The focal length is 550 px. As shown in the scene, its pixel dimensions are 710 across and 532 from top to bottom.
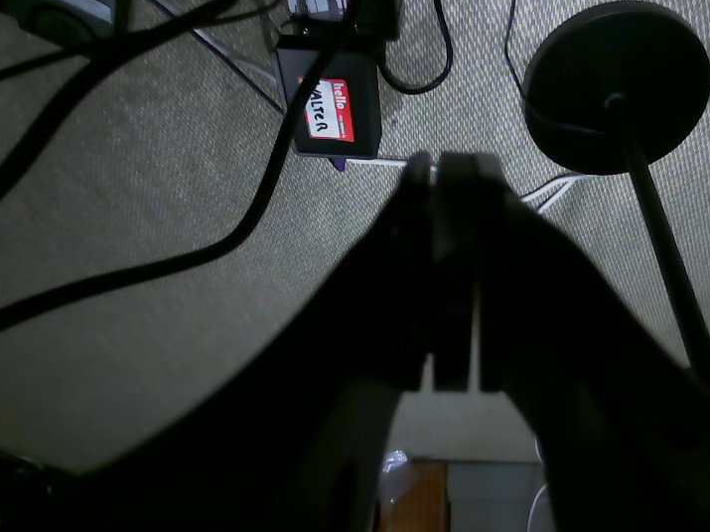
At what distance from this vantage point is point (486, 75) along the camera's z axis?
54.3cm

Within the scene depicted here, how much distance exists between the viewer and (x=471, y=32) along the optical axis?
0.513m

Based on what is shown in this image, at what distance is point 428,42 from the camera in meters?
0.526

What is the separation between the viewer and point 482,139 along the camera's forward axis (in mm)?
599

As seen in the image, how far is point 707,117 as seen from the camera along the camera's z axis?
0.526 meters

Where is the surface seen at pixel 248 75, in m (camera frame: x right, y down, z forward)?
(-0.100, -0.187, 0.556)

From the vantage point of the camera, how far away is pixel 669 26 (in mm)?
466

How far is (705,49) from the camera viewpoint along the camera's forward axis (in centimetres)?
47.6

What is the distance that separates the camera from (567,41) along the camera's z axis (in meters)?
0.496

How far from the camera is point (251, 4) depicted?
509 mm
